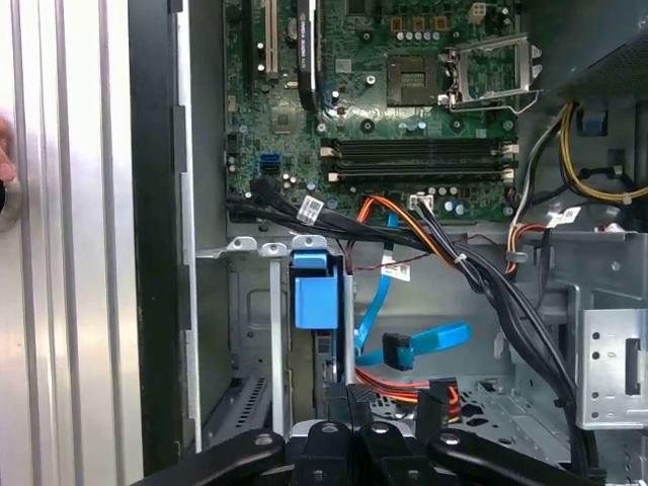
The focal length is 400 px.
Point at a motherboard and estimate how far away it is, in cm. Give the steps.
Pixel: (345, 86)
Endpoints: (227, 111), (513, 111)
Apparent size = 513 − 227 = 286 px
Physical size ≈ 23.9 cm
Distance from the camera = focal length × physical size / apparent size = 400 × 23.9 / 286 = 33.4 cm
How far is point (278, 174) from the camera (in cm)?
33.9
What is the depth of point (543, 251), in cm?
27.5
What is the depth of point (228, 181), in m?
0.341
